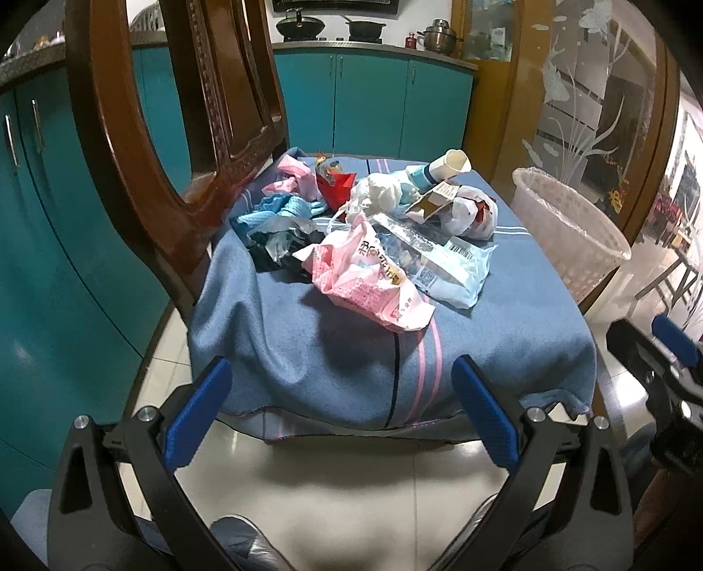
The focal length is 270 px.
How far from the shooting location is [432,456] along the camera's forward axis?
1.691 feet

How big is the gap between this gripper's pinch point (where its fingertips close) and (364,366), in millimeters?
83

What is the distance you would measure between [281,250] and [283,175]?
18.6 centimetres

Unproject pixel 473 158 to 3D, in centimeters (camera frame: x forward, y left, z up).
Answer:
(140.0, -82.4, 79.6)

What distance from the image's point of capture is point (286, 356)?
0.688 ft

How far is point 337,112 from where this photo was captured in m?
1.412

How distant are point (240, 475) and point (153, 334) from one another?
1.569ft

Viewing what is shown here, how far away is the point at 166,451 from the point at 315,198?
37.3cm

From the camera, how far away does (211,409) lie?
8.4cm

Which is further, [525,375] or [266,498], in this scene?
[266,498]

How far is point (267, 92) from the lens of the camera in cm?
31.2

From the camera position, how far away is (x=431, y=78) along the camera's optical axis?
1.205 meters

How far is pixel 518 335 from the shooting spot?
22.6 cm

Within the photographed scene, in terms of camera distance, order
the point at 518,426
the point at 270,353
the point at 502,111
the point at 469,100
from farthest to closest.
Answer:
1. the point at 469,100
2. the point at 502,111
3. the point at 270,353
4. the point at 518,426

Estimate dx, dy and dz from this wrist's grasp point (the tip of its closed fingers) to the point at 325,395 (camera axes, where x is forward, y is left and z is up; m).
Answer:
(0.073, 0.012, -0.052)

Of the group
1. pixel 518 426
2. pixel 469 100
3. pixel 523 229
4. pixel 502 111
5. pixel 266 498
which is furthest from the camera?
pixel 469 100

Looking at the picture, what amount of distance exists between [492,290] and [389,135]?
1586 mm

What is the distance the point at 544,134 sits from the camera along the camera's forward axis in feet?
2.430

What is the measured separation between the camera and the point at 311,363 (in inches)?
8.17

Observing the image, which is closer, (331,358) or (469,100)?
(331,358)

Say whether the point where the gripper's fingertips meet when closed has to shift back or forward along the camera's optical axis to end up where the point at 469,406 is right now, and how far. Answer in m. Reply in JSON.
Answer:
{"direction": "back", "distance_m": 0.043}

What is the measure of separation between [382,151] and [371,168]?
4.318 feet

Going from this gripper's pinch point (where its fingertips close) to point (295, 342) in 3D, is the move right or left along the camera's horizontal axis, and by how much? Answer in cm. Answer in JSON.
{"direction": "left", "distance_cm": 3.7}

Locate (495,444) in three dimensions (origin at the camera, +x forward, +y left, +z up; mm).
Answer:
(64, -49, -50)

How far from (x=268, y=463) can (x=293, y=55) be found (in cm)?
185.4

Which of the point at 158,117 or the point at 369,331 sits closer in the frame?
the point at 369,331

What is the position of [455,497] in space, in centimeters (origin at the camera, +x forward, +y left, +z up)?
(44.0, -26.5, -49.0)
